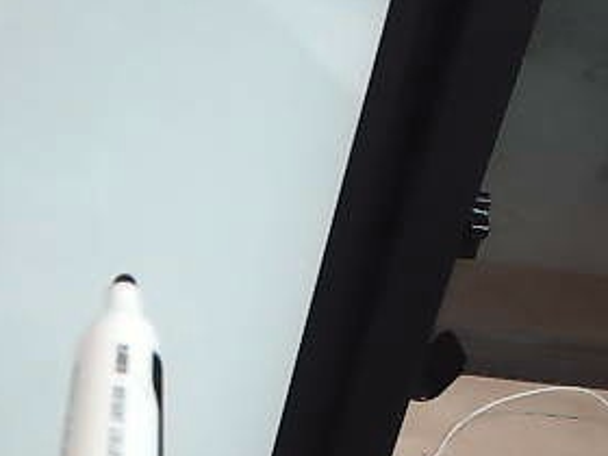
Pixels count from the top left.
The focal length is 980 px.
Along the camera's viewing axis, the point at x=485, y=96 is 289 mm out.
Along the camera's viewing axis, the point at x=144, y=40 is 284 mm out.
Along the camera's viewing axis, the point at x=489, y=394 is 2268 mm out.
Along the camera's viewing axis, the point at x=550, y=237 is 2245 mm out.
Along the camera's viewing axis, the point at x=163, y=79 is 289 mm out.
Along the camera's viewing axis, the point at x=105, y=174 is 296 mm out.
